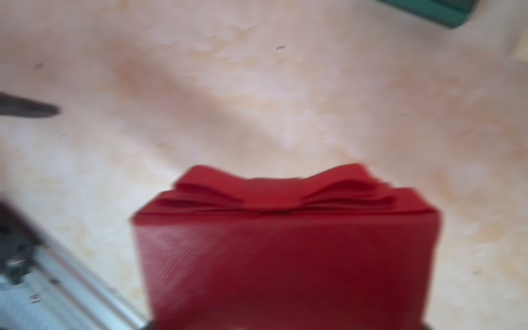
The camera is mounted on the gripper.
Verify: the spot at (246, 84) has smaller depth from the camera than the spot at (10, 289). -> Yes.
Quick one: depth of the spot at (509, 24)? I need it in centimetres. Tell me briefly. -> About 18.4 cm.
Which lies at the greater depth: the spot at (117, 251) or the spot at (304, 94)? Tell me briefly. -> I'd go with the spot at (117, 251).
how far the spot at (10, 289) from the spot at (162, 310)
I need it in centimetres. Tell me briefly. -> Just about 42.7 cm.
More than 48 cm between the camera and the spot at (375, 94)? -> No.
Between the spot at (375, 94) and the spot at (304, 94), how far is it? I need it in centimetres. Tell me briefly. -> 5.7 cm
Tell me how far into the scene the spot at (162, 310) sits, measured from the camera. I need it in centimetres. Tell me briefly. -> Looks like 7.1 cm.
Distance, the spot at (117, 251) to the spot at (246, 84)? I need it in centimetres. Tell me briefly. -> 21.9 cm or so.
